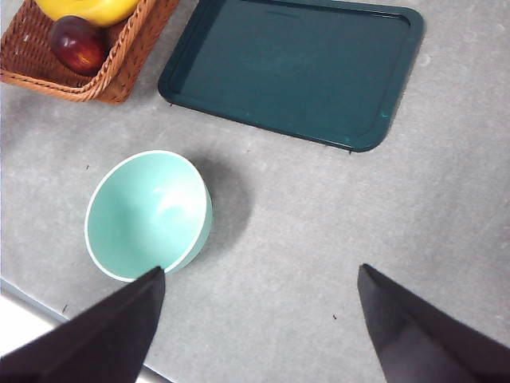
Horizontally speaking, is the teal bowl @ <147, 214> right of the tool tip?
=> no
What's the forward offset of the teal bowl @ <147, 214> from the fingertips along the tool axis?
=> 23.9 centimetres
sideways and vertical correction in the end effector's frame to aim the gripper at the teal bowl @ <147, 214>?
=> 11.9 centimetres to the left / 8.8 centimetres down
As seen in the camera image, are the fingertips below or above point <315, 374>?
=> above
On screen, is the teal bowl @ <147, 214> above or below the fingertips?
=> above
